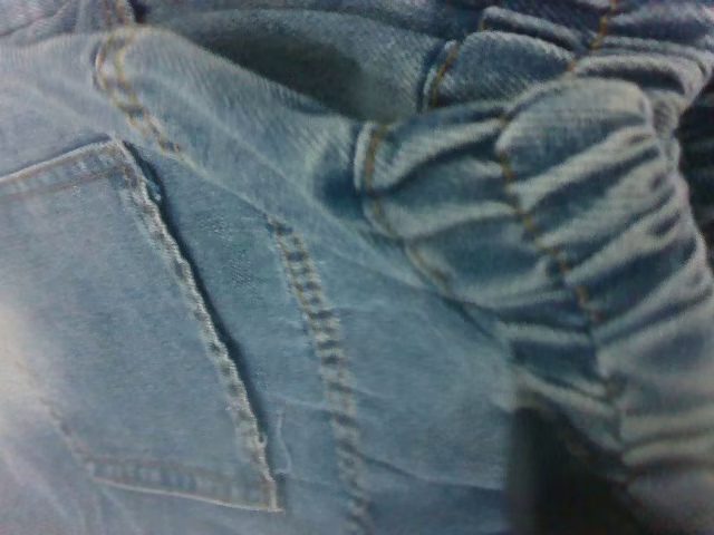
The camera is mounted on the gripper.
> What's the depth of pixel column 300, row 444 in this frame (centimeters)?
It's roughly 19.3 cm from the lens.
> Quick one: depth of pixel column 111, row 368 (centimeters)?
It's about 22.5 cm away.
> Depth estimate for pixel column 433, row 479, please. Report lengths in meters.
Depth: 0.172 m.
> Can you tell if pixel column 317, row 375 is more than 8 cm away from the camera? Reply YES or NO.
YES.
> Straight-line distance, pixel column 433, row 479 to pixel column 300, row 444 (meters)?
Straight line: 0.041 m.
